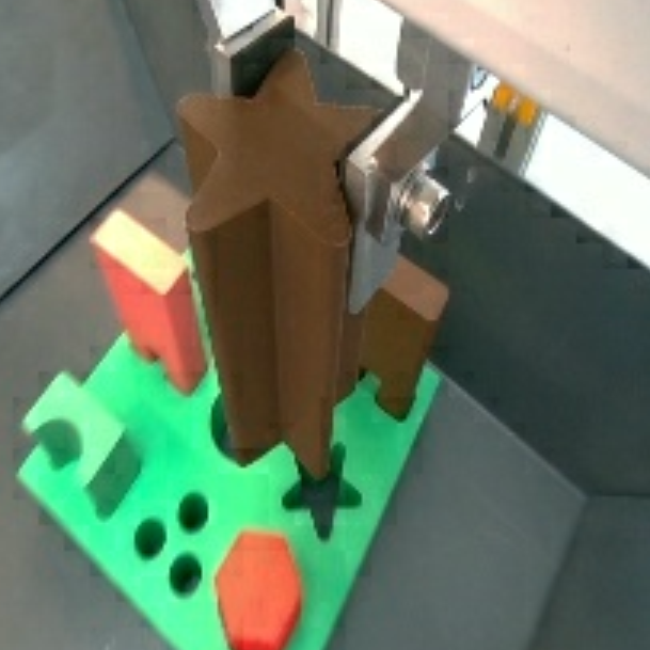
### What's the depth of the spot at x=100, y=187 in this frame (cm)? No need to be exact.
52

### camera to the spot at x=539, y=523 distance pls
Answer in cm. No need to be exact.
41

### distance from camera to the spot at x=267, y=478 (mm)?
357

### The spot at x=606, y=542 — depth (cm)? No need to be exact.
39

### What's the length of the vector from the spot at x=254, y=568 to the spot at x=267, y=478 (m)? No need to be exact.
0.08

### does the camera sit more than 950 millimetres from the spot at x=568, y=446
no

